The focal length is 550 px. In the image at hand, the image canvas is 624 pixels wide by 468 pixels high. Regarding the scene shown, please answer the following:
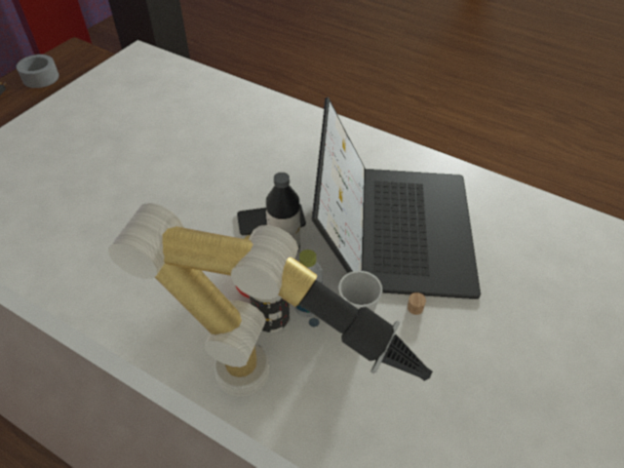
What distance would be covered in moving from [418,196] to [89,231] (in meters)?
0.72

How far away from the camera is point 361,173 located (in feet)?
4.13

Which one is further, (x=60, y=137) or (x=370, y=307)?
(x=60, y=137)

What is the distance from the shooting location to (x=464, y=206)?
48.13 inches

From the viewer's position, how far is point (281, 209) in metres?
1.03

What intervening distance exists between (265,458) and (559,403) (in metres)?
0.63

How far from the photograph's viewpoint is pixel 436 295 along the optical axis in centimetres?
107.2

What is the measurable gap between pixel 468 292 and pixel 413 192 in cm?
28.3

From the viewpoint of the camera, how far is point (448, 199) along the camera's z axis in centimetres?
123.6

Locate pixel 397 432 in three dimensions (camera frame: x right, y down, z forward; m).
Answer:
(0.140, 0.325, 0.900)

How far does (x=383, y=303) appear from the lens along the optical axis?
1.07 m

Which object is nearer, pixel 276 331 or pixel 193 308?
pixel 193 308

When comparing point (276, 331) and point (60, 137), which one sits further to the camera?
point (60, 137)

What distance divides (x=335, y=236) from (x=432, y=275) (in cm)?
23.1

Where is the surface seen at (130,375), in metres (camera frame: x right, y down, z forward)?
(-0.189, 0.148, 0.577)

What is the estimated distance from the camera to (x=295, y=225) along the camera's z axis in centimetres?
108.1

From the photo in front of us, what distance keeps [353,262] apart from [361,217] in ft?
0.49

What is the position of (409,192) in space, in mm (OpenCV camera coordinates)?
(221, -94, 1248)

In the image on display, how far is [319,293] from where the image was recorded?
0.76 m

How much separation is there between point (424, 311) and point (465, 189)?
0.35m

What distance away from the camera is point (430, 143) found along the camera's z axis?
274.6 centimetres

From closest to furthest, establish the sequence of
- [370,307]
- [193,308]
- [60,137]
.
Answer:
[193,308], [370,307], [60,137]

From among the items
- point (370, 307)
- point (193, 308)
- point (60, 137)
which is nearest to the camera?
point (193, 308)
